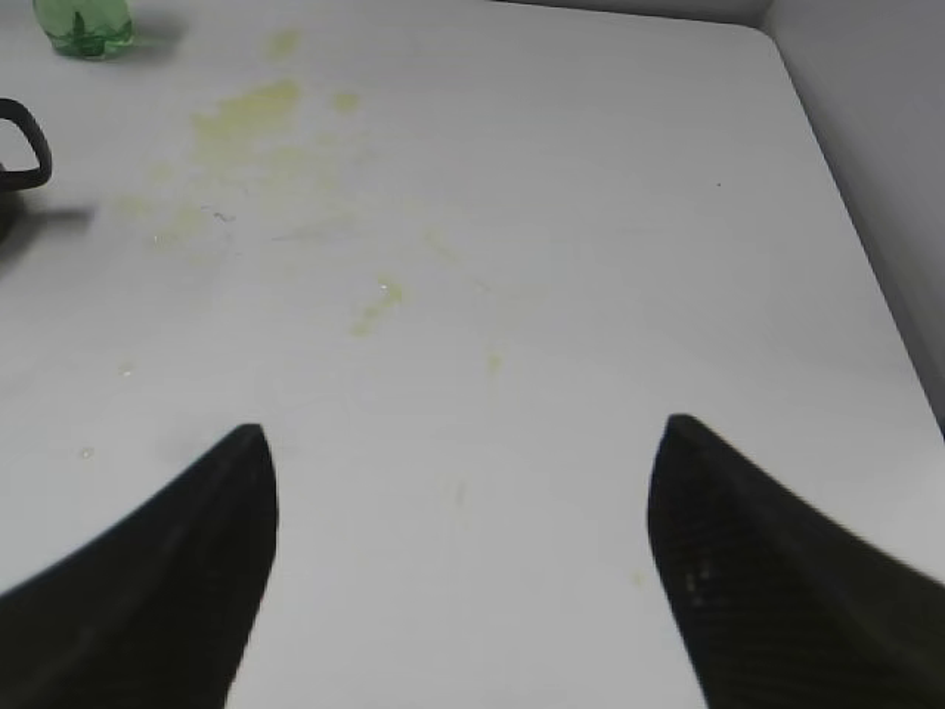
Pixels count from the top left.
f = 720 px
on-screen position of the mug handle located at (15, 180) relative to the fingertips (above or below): above
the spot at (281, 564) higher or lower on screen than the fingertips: lower
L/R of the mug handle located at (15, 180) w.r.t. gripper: left
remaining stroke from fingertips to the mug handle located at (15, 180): 297 mm
